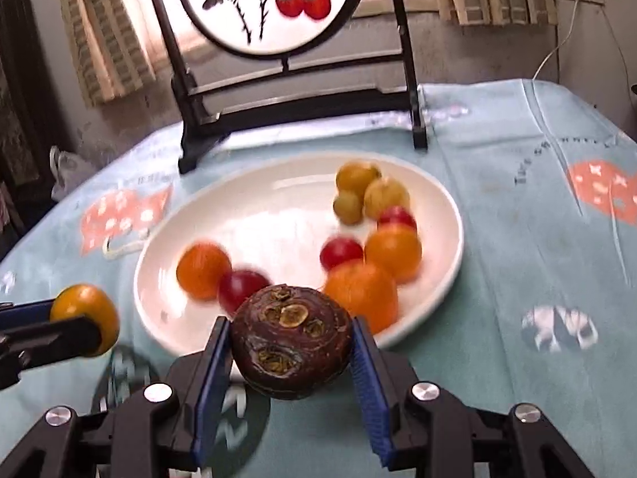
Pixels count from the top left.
Operator: Judging by the image, how wide do you think the dark brown round fruit is?
Robot: 41 millimeters
